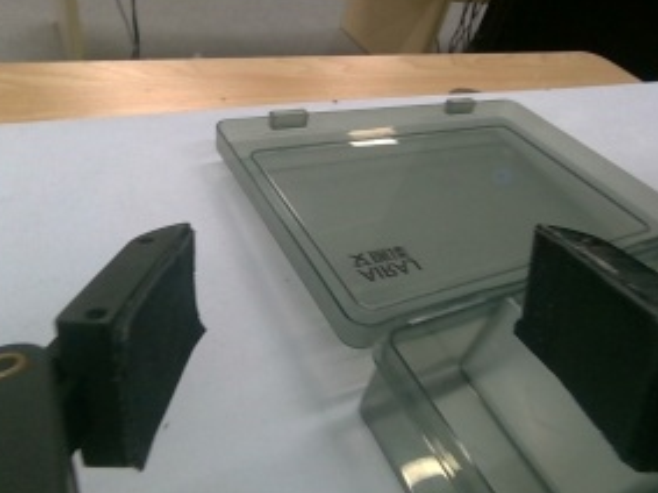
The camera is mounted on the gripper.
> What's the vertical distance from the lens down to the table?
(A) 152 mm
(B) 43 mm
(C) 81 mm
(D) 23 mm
(A) 152 mm
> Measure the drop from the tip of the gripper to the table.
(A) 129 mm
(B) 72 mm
(B) 72 mm
